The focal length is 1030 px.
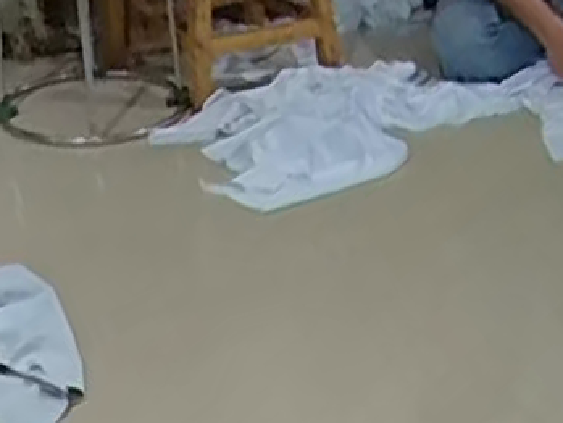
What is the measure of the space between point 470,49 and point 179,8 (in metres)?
0.49

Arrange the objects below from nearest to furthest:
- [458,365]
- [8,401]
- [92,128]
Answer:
1. [8,401]
2. [458,365]
3. [92,128]

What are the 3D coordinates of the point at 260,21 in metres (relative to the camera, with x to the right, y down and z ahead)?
(-0.040, -0.357, 1.923)

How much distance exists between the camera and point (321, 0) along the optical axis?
1699 mm

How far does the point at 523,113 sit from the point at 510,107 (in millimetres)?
25

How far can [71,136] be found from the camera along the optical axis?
1728 mm

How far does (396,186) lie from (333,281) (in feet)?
0.66

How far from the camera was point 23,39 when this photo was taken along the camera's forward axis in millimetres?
1837

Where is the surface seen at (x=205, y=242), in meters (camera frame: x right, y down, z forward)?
(-0.119, 0.049, 1.607)

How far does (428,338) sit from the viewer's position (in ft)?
4.91

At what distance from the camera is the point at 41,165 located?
164.9 cm

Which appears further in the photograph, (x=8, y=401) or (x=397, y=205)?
(x=397, y=205)

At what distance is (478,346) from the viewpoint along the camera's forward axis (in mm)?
1489

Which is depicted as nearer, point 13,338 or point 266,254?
point 13,338

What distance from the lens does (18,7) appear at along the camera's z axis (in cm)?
179.7

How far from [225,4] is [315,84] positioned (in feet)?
0.92

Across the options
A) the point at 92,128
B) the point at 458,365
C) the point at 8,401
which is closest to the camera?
the point at 8,401

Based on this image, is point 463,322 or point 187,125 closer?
point 463,322

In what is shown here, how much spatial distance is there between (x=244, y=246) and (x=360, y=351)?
236 mm

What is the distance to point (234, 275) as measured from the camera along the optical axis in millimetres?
1587

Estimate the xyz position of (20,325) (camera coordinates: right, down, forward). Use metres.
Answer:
(-0.307, 0.134, 1.199)

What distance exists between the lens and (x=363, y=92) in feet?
5.65

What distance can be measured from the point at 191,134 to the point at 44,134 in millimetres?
275
